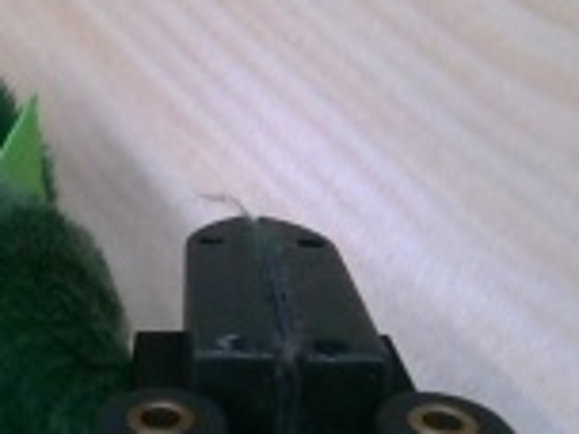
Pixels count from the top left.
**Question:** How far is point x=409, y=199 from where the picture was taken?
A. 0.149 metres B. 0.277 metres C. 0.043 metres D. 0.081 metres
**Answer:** A.

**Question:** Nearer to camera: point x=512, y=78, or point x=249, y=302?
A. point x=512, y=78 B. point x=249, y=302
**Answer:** B.

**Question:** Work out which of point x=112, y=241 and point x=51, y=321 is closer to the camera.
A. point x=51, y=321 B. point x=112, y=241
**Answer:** A.

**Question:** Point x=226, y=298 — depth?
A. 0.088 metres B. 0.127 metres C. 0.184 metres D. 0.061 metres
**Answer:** A.

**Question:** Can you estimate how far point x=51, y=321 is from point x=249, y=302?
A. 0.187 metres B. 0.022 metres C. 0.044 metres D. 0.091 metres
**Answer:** B.

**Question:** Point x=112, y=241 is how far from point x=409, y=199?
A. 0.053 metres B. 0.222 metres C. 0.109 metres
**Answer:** A.

